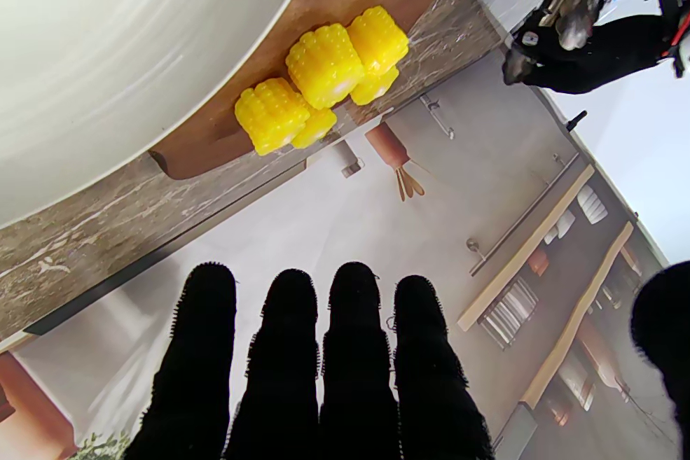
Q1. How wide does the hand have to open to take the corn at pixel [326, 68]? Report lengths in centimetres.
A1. 4.5 cm

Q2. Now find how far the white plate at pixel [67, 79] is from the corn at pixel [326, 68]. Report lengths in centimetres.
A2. 14.1 cm

